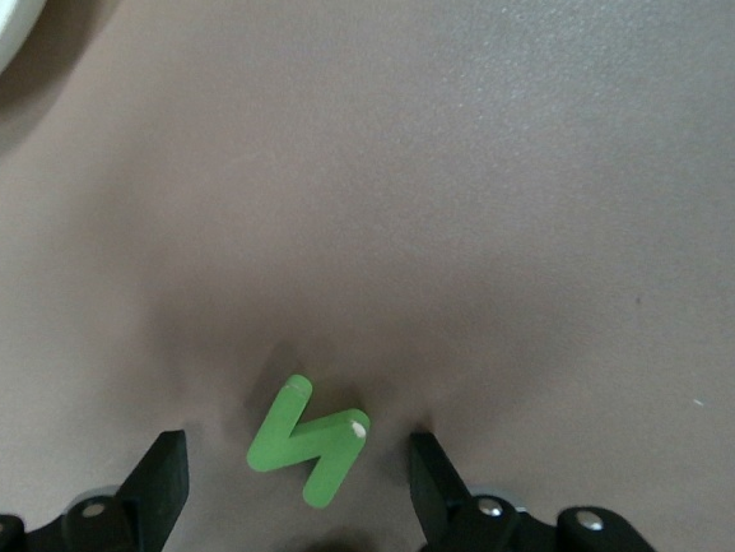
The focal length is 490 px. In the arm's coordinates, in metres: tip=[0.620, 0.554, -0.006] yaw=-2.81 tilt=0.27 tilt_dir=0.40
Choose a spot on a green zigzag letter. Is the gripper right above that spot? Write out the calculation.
Green zigzag letter: at (305, 439)
Going straight down, the gripper lands at: (298, 446)
Error right in the image ≈ 0.007 m
Error up in the image ≈ 0.010 m
Image right, in the arm's axes = (cos(yaw), sin(yaw)) = (cos(-2.81), sin(-2.81)) = (-0.946, -0.326)
Image up, in the arm's axes = (-sin(yaw), cos(yaw)) = (0.326, -0.946)
Move = error right · image right + error up · image up = 0.007 · (-0.946, -0.326) + 0.010 · (0.326, -0.946) = (-0.003, -0.012) m
New position = tip + move = (0.620, 0.554) + (-0.003, -0.012) = (0.617, 0.542) m
Length of the move = √((-0.003)² + (-0.012)²) = 0.012 m
Lined up (within 0.02 m)? 0.012 < 0.02, so yes
